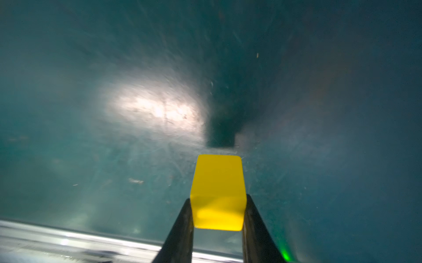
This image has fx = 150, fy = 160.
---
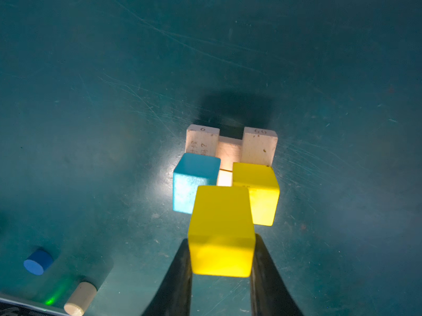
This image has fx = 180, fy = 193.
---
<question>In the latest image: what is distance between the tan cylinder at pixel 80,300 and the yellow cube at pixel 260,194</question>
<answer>As the crow flies, the tan cylinder at pixel 80,300 to the yellow cube at pixel 260,194 is 32.6 centimeters.</answer>
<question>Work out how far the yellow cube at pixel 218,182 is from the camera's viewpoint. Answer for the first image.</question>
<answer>From the lens, the yellow cube at pixel 218,182 is about 8.3 centimeters away.</answer>
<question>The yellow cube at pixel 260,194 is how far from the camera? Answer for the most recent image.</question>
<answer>The distance from the camera to the yellow cube at pixel 260,194 is 11.5 centimeters.</answer>
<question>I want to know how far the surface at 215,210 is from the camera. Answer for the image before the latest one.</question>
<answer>The depth at the surface at 215,210 is 7.9 centimeters.</answer>
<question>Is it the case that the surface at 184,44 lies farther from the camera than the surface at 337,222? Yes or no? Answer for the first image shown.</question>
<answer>no</answer>
